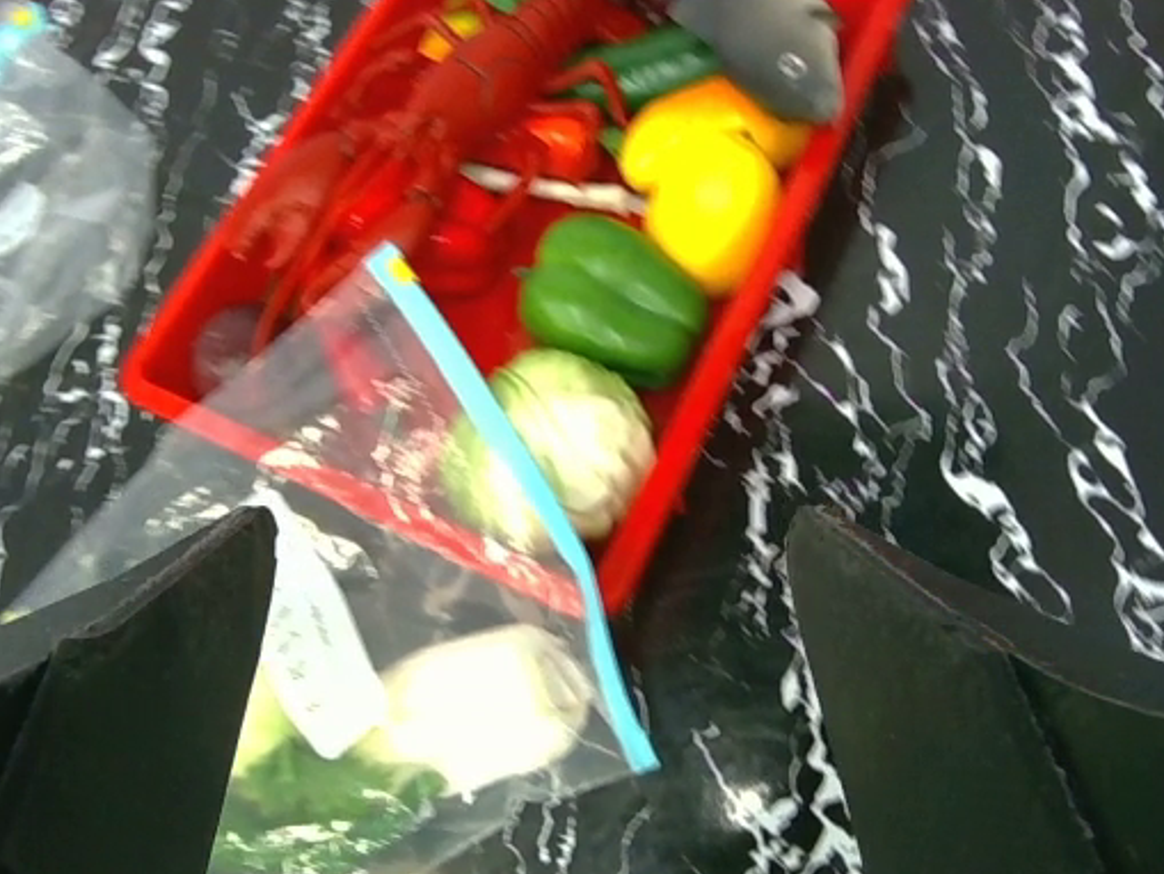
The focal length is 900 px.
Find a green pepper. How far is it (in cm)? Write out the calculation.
Position in the image: (604, 296)
Edges: (536, 261), (695, 336)
Apparent size = sqrt((695 - 536)^2 + (336 - 261)^2) = 176 px
Actual size: about 8.5 cm
Distance from the camera = focal length * actual size / apparent size = 900 * 8.5 / 176 = 43.5 cm
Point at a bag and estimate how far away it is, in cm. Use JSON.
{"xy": [435, 692], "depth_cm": 36.0}
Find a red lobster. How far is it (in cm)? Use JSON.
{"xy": [472, 94], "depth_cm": 47.1}
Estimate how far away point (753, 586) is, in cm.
42.3
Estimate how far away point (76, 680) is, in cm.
8.6
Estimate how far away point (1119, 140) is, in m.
0.473
